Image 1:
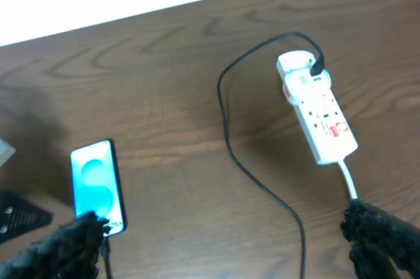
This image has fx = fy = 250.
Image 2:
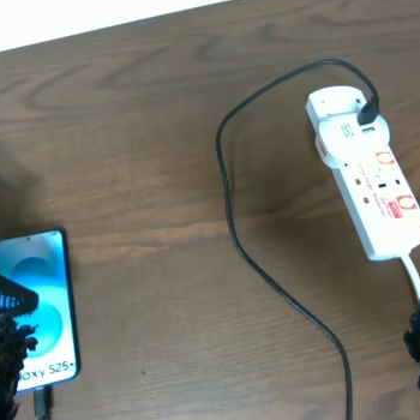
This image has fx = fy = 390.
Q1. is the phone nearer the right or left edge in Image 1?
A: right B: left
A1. B

